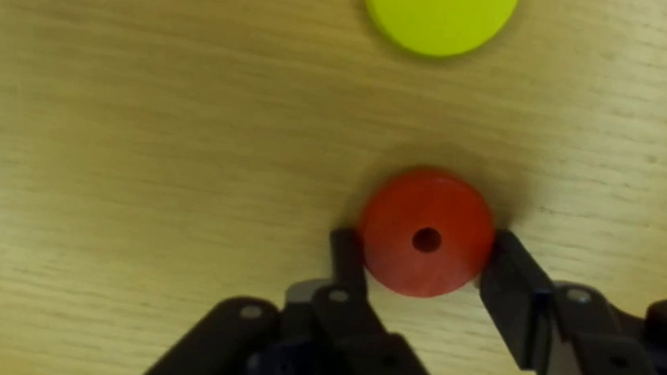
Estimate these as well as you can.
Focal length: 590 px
### the red-orange disc at [427, 272] vs the spot at [583, 292], which is further away
The red-orange disc at [427, 272]

### By how much does the camera's distance to the spot at [619, 300] exceed its distance to the spot at [487, 82] in cm?
2.4 cm

### camera distance: the spot at [536, 282] less than the spot at [242, 194]? Answer yes or no.
Yes

### Is the yellow disc at [442, 21] more distant from the camera than 20 cm? Answer yes or no.
No

### Okay, the spot at [663, 209] versus the spot at [527, 299]: which one's closer to the camera?
The spot at [527, 299]

### Not the pixel distance, the real one: how far is the yellow disc at [442, 21] from the spot at [242, 194] in cm?
7.1 cm

### How much distance lies between the spot at [663, 209] and the red-orange disc at [427, 272], point to point in cm?
7.0 cm

